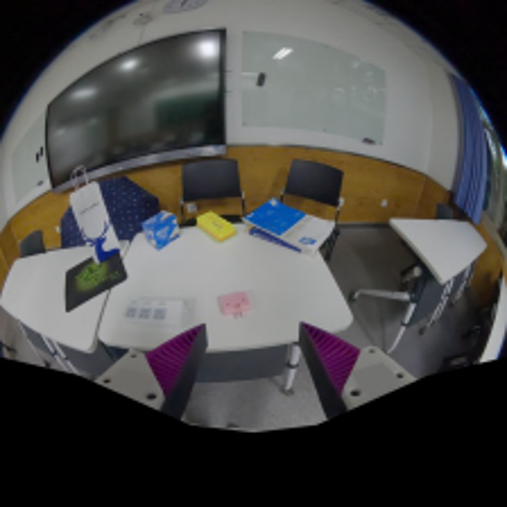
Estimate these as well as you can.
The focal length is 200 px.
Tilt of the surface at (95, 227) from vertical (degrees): 4
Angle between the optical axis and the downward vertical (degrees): 49
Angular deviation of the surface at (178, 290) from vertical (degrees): 90
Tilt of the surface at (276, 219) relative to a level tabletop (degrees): 2
